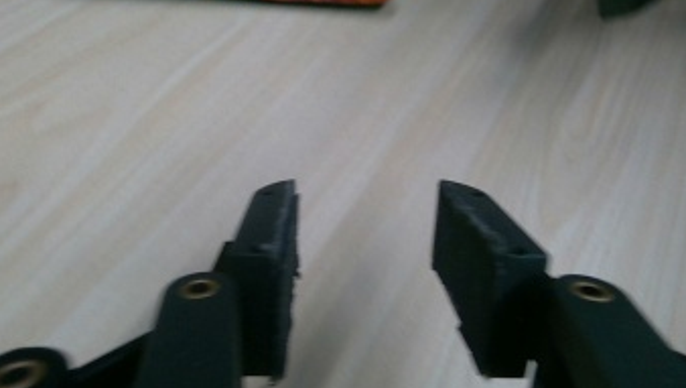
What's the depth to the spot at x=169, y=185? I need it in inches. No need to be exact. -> 6 inches.
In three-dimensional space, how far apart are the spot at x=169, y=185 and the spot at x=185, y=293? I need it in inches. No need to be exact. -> 4 inches.
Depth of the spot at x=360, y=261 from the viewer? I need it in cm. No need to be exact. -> 15 centimetres.
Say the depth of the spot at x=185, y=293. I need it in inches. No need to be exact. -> 3 inches.
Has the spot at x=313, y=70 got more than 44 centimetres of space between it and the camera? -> No.
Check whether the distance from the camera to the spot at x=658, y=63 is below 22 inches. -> Yes.
